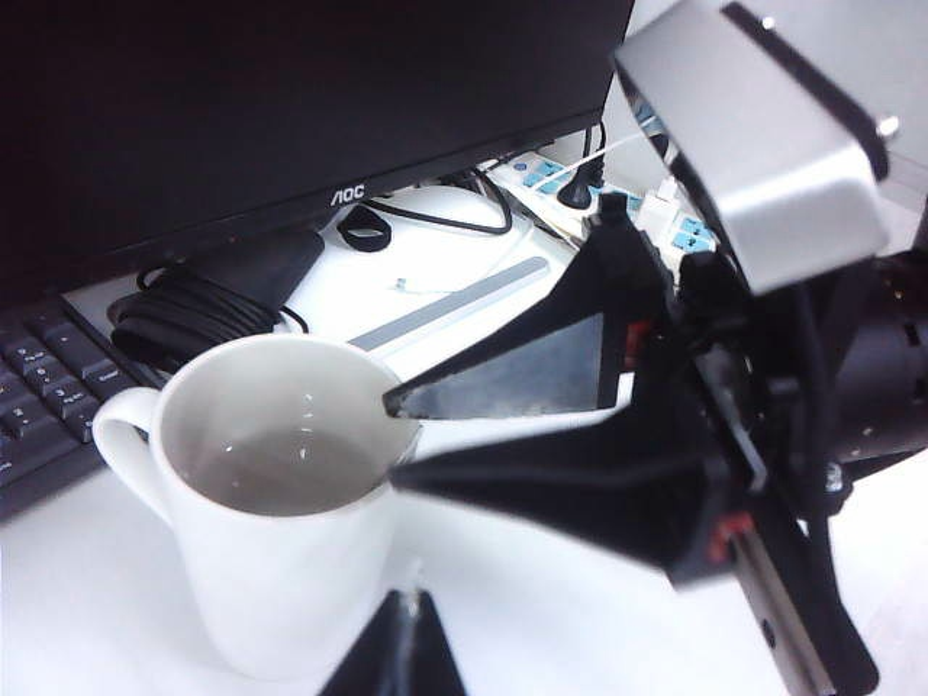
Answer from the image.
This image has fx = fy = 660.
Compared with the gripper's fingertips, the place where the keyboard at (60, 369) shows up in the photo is higher.
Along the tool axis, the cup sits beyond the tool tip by 7 cm.
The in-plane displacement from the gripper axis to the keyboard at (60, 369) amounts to 20 cm left and 9 cm down.
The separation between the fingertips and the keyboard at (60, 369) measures 30 cm.
